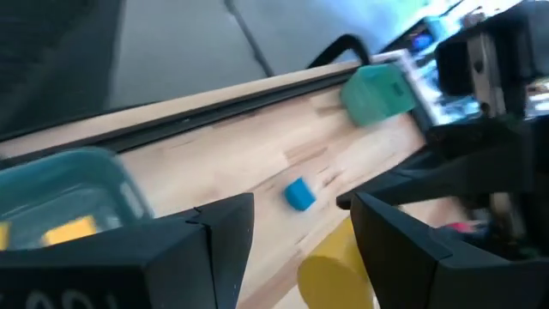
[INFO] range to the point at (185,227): 6.2 centimeters.
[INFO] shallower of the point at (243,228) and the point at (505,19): The point at (243,228).
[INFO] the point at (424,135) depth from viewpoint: 66.4 centimeters.
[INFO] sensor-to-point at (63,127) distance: 26.2 centimeters.
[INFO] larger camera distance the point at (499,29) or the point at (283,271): The point at (283,271).
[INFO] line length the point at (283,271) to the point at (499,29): 30.7 centimeters.
